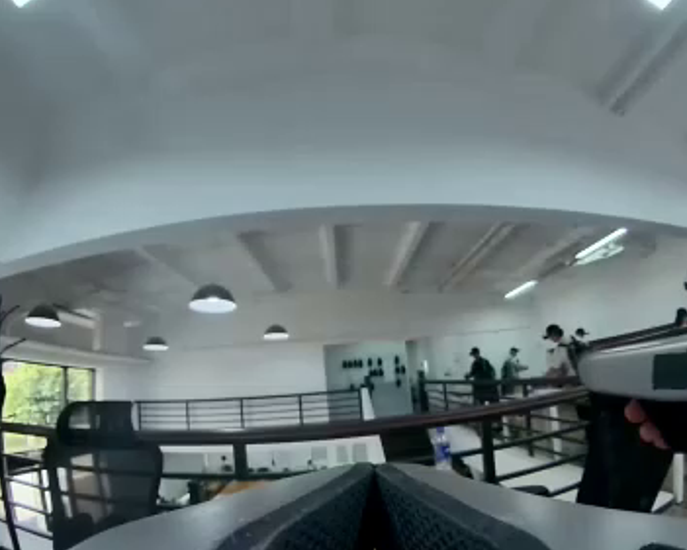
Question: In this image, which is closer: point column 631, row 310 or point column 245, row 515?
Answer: Point column 245, row 515

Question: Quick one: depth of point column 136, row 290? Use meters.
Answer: 5.29 m

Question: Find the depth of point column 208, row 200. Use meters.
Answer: 1.73 m

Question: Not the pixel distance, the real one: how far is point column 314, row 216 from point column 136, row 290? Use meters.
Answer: 5.29 m

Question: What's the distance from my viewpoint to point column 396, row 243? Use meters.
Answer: 5.30 m

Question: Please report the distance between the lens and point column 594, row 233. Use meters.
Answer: 4.08 m

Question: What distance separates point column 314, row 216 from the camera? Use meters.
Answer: 1.78 m

